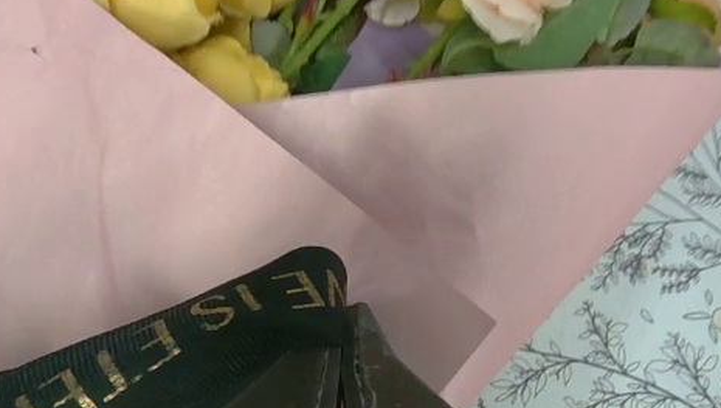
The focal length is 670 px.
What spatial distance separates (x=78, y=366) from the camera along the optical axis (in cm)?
11.6

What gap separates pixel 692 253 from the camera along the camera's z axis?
0.246m

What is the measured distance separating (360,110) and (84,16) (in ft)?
0.271

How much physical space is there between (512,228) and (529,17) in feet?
0.219

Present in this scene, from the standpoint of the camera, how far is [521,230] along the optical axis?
0.179 m

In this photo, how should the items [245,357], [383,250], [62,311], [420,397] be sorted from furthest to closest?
[62,311] > [383,250] > [245,357] > [420,397]

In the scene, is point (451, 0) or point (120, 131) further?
point (451, 0)

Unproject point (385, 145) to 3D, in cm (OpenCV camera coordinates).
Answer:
(0.7, -1.6, 18.1)

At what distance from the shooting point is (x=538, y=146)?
6.99 inches

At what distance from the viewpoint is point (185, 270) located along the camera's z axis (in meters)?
0.176

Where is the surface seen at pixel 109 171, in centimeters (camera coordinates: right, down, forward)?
(-6.9, -0.9, 18.4)

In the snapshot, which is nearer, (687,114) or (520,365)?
(687,114)

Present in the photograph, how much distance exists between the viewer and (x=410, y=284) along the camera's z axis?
163mm

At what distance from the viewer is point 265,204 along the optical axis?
17.2 centimetres

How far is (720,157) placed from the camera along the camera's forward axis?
0.834ft

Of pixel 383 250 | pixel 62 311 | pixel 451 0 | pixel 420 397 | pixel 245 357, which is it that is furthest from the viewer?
pixel 451 0

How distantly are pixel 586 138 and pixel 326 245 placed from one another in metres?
0.073

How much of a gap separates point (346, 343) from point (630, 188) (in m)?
0.098

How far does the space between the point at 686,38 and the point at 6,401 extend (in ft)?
0.704

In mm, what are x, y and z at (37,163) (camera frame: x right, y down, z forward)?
(-93, -12, 191)

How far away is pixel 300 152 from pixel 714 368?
0.552ft

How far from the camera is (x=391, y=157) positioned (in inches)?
7.11
